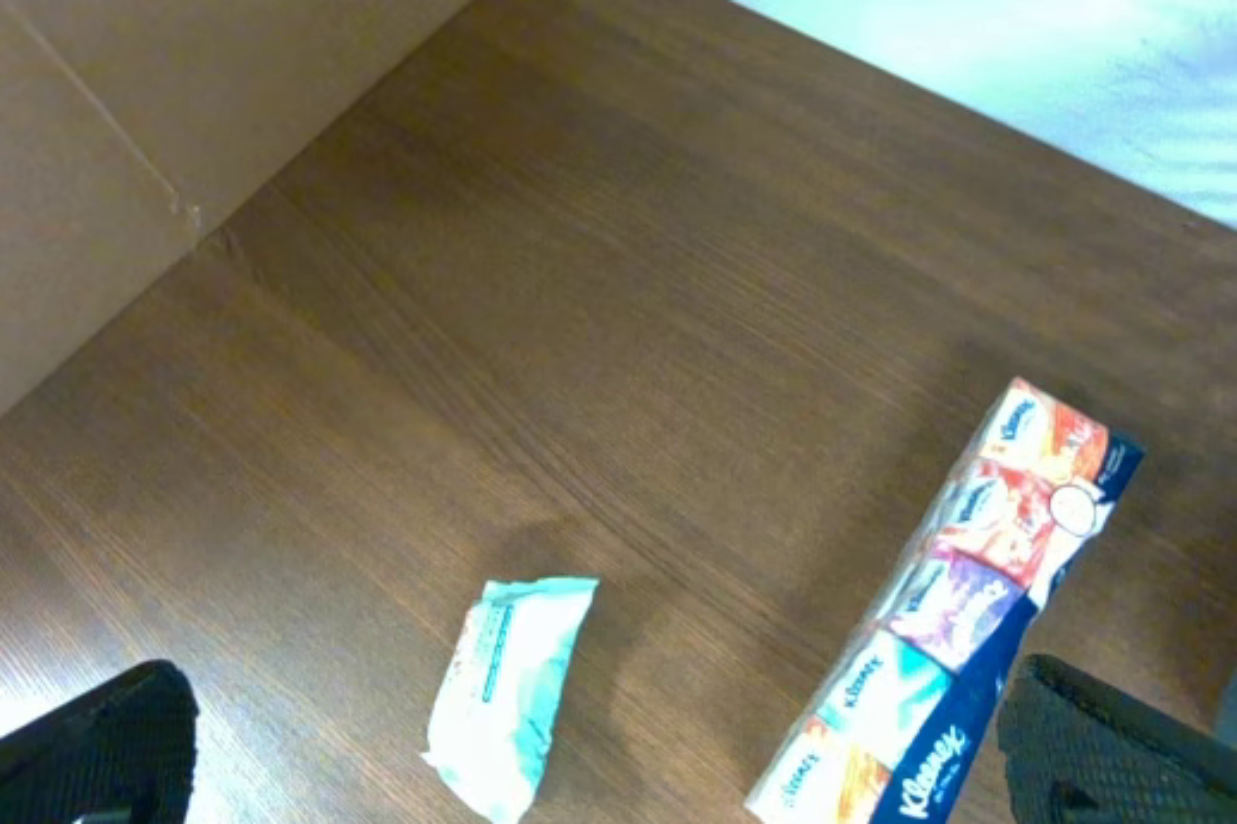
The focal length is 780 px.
Prompt: Along the viewing direction, how far away is the small wipes packet in cm?
Response: 38.6 cm

Prompt: How long is the small wipes packet in cm?
Response: 11.3 cm

Prompt: What's the actual width across the small wipes packet in cm?
Response: 6.1 cm

Prompt: What distance is the kleenex tissue multipack from the camera at in cm?
Response: 36.6 cm

Prompt: What's the 3D distance the kleenex tissue multipack seen at (949, 631) to the small wipes packet seen at (512, 698) in cm?
Response: 21.4 cm

